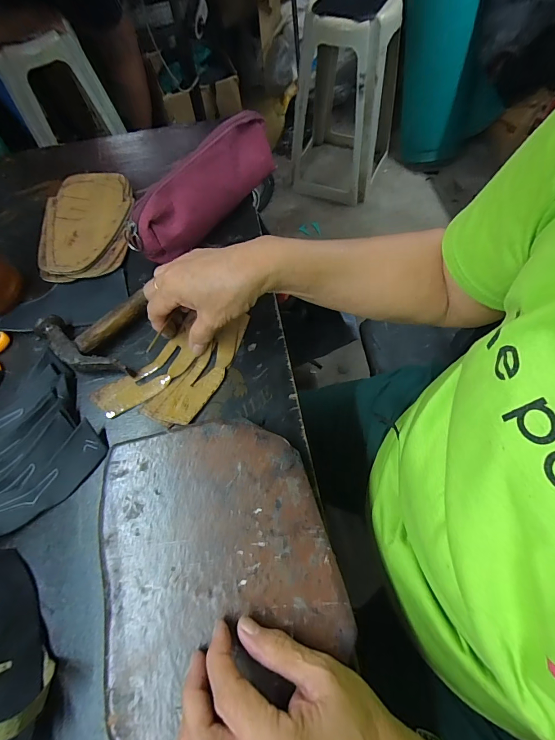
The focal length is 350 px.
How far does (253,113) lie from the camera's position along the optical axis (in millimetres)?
418

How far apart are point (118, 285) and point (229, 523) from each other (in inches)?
11.55

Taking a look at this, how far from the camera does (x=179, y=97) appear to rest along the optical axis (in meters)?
1.480

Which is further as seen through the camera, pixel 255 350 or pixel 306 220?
pixel 306 220

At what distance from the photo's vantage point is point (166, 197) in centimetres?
37.2

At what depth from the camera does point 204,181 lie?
39.1cm

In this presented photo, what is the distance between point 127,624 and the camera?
0.823ft

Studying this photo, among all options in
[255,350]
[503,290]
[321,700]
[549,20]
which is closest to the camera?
[321,700]

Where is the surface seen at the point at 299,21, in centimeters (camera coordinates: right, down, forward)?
(9.0, -141.6, 141.0)

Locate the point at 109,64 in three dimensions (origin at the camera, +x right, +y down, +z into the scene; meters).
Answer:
(-0.631, -1.151, 1.306)

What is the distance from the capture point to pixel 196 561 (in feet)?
0.872

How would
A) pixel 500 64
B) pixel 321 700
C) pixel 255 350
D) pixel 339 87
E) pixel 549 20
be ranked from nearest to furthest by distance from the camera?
pixel 321 700
pixel 255 350
pixel 549 20
pixel 500 64
pixel 339 87

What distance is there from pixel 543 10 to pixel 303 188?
2.996 feet

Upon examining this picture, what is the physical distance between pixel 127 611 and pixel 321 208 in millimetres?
1503

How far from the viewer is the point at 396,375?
1.548ft

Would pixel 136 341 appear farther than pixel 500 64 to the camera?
No

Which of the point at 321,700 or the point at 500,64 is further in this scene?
the point at 500,64

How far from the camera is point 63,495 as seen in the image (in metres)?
0.309

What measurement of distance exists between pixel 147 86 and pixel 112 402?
1.735 meters

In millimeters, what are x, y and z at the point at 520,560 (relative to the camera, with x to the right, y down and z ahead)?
(131, 103, 187)

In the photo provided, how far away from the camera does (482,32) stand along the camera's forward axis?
47.20 inches

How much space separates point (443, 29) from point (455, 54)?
0.115 meters

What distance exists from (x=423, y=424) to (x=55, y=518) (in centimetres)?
32.5
